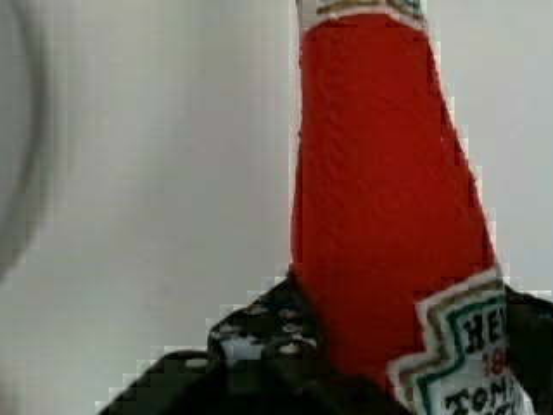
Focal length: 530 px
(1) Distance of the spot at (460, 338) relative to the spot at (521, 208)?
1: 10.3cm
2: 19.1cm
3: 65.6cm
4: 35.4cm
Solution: 1
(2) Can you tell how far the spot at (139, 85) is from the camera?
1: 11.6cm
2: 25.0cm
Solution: 2
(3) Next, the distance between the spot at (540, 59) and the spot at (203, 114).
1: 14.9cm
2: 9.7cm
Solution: 1
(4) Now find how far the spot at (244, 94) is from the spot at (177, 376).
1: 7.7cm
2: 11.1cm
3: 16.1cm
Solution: 3
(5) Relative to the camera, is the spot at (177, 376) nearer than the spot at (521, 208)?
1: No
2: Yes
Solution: 2
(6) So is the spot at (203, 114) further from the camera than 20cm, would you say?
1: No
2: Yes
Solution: 2
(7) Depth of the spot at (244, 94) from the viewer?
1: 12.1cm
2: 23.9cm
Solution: 2
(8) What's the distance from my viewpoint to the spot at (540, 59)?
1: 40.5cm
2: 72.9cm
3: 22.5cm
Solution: 3
